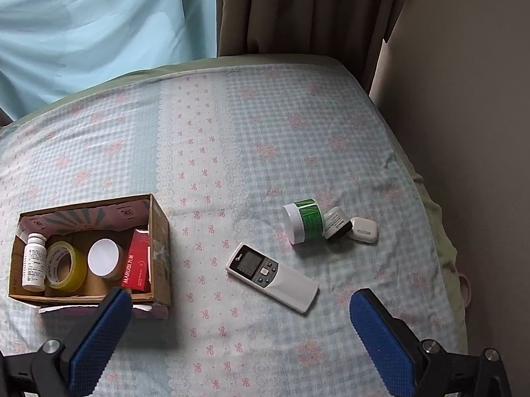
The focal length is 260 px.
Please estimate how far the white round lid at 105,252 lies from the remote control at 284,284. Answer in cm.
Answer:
31.4 centimeters.
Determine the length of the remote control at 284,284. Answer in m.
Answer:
0.155 meters.
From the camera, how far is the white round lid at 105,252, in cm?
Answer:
40.5 centimeters.
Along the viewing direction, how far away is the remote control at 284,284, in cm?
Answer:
40.7 centimeters.
